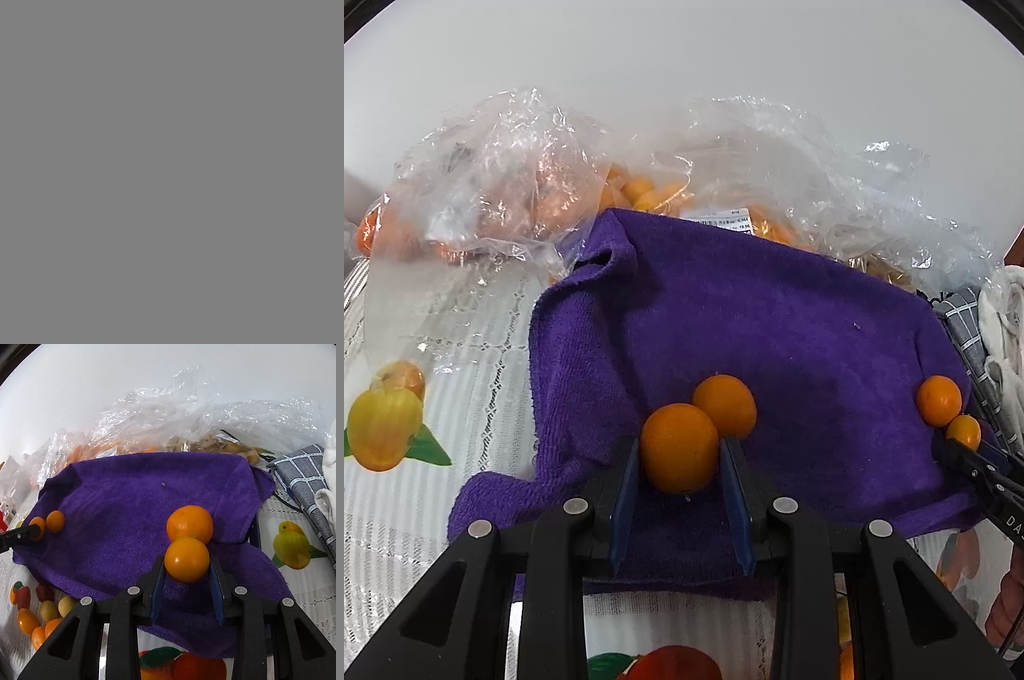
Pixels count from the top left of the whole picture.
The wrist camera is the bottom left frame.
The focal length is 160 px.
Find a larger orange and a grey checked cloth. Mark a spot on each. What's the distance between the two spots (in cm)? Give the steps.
Larger orange: pixel (190, 523), depth ≈ 12.8 cm
Grey checked cloth: pixel (311, 488), depth ≈ 15.4 cm
Gap in the image plane ≈ 16.0 cm
Depth gap = 15.4 - 12.8 = 2.6 cm
Distance = √(gap in the image plane² + depth gap²) = √(16.0² + 2.6²) = 16.2 cm
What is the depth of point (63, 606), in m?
0.096
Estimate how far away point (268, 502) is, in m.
0.190
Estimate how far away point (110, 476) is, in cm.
24.5
